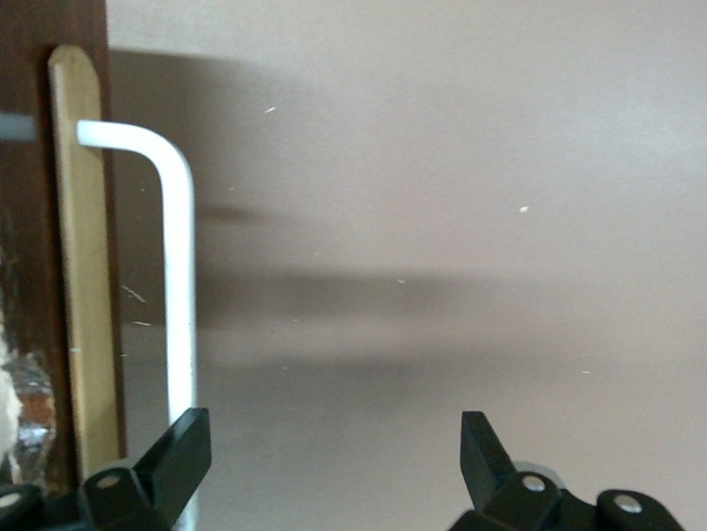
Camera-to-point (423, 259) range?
11.9 in
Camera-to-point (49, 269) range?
5.4 in
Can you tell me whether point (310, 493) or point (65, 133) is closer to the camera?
point (65, 133)
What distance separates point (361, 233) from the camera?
11.5 in
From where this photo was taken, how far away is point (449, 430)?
13.2 in
